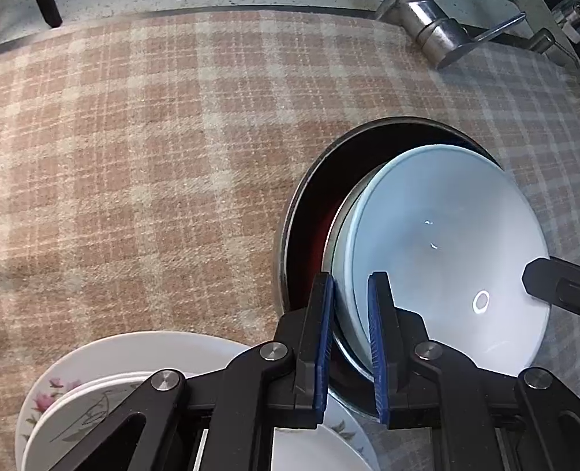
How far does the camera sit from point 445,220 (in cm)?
14.8

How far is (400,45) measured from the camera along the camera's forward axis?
267 mm

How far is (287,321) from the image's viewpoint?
0.099m

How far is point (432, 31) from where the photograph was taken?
237 millimetres

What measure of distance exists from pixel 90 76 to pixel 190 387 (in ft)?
0.699

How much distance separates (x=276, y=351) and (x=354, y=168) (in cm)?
8.4

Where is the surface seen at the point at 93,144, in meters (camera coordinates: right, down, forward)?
(-0.121, -0.049, 0.187)

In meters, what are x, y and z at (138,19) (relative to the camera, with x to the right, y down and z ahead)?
(-0.118, -0.148, 0.207)

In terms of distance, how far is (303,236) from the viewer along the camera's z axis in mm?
128

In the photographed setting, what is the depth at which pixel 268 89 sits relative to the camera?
225 mm

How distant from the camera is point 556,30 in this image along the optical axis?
36.5cm

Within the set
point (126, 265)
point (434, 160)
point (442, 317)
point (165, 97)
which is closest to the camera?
point (434, 160)

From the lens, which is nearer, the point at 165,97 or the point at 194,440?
the point at 194,440

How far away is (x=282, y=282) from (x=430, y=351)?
6.1 centimetres

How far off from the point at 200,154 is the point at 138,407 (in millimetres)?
162

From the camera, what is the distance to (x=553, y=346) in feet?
0.813

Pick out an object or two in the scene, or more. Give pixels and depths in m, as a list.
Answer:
- cloth [126,166]: 0.190 m
- pale blue bowl [445,245]: 0.151 m
- larger steel bowl [299,211]: 0.128 m

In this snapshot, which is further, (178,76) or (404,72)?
(404,72)
